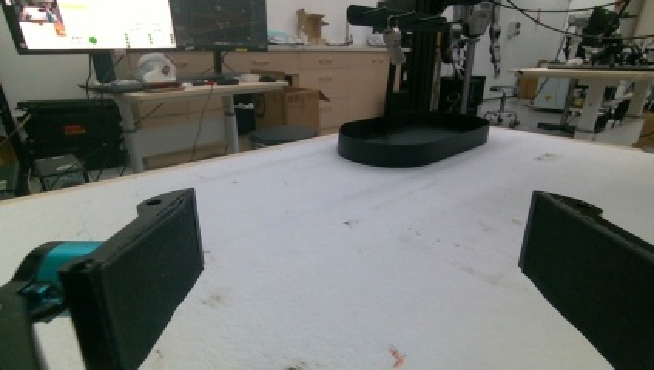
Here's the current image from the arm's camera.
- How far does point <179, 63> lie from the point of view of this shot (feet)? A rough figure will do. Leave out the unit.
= 7
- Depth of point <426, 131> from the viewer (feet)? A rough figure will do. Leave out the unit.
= 2
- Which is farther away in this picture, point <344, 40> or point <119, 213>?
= point <344, 40>
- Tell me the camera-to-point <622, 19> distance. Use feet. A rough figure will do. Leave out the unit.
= 7
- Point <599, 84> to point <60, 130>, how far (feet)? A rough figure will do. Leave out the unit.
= 11
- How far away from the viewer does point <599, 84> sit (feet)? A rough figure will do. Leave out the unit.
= 6
